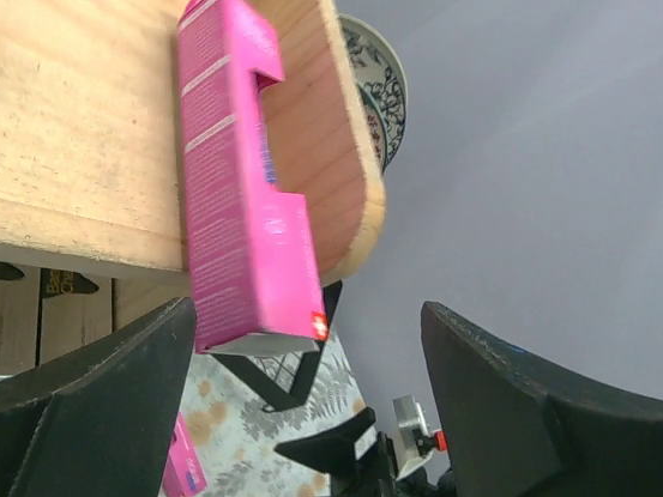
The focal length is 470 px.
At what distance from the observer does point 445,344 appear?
0.125 meters

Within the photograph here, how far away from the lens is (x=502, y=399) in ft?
0.285

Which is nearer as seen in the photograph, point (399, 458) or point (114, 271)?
point (114, 271)

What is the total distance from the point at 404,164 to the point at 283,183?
65.4 centimetres

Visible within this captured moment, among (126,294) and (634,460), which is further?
(126,294)

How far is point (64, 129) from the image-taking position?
158 millimetres

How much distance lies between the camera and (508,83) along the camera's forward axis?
0.747 meters

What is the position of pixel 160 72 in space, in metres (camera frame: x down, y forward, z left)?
(-0.079, 0.207, 0.077)

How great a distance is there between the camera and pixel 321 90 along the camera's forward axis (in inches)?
9.09

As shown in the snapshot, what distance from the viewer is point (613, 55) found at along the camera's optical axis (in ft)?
2.191

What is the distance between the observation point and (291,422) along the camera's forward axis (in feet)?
2.465

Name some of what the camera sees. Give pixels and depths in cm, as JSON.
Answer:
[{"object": "shelf", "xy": [56, 105], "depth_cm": 16.0}, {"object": "pink carton", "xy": [242, 177], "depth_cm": 16.4}]

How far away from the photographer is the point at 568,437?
0.214 ft

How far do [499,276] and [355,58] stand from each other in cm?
44.0

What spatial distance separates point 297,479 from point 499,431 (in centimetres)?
70.8

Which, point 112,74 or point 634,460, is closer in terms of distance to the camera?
point 634,460

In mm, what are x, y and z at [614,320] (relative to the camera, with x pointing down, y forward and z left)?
(104, 692, -410)

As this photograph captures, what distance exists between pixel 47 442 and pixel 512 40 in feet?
2.702
